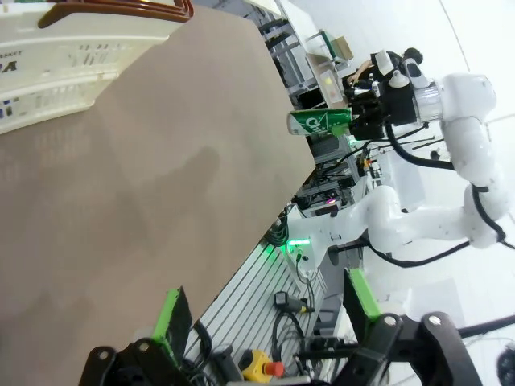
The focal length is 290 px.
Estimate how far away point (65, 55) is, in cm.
18.2
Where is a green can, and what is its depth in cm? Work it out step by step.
Position in the image: (320, 121)
Edge pixels: (287, 122), (348, 122)
Size in pixels = 348 - 287 = 61 px
Real size ~ 12.5 cm
Distance = focal length * real size / size in pixels = 290 * 12.5 / 61 = 59.4 cm
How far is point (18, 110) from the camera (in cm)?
21.2
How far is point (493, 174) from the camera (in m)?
0.459
